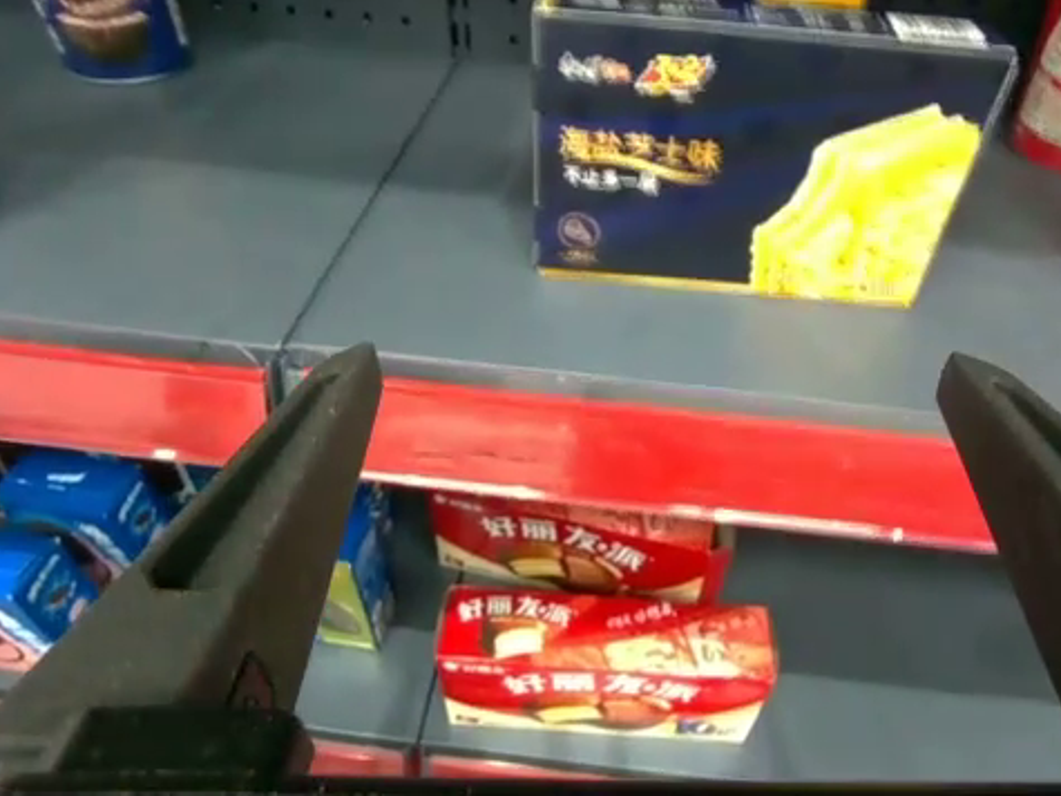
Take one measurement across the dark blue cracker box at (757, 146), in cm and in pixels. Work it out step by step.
True span: about 16.6 cm
Endpoints: (537, 127), (971, 165)
Apparent span = sqrt((971 - 537)^2 + (165 - 127)^2) = 436 px
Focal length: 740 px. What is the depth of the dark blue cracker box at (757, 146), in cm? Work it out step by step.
Distance = focal length * true span / apparent span = 740 * 16.6 / 436 = 28.2 cm
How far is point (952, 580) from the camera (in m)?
0.71
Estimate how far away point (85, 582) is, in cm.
57.4
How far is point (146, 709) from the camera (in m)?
0.06
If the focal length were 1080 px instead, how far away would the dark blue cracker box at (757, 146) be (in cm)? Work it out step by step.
Distance = focal length * true span / apparent span = 1080 * 16.6 / 436 = 41.1 cm
